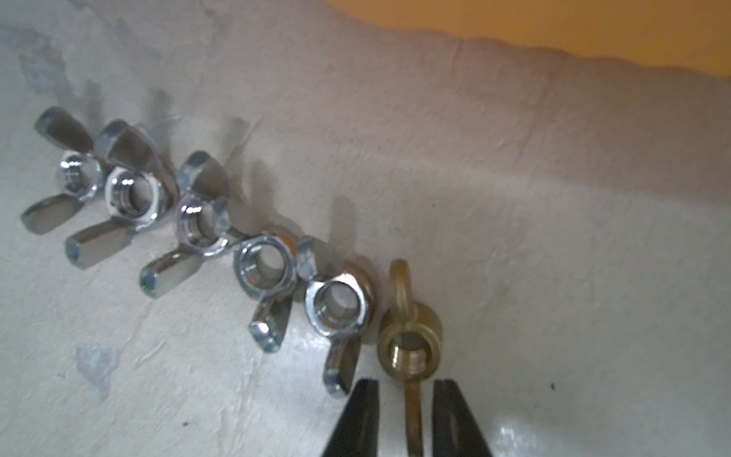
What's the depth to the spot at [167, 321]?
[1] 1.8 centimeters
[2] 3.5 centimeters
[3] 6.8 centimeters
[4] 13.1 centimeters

4

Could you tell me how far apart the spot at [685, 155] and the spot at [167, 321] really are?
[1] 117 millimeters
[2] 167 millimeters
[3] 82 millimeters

2

